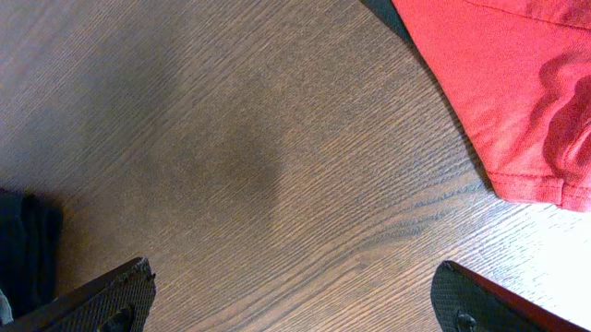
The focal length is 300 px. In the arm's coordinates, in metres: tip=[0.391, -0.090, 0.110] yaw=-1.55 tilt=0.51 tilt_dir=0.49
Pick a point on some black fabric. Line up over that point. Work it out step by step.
Black fabric: at (31, 218)
Going straight down, the gripper lands at: (335, 217)
Error right in the image ≈ -0.280 m
Error up in the image ≈ -0.013 m
Image right, in the arm's axes = (cos(yaw), sin(yaw)) = (cos(-1.55), sin(-1.55)) = (0.021, -1.000)
Image up, in the arm's axes = (-sin(yaw), cos(yaw)) = (1.000, 0.021)
Move = error right · image right + error up · image up = -0.280 · (0.021, -1.000) + (-0.013) · (1.000, 0.021) = (-0.019, 0.280) m
New position = tip + move = (0.391, -0.090) + (-0.019, 0.280) = (0.372, 0.190) m
Length of the move = √((-0.019)² + 0.280²) = 0.281 m
Already lined up (within 0.02 m)? 0.281 ≥ 0.02, so no
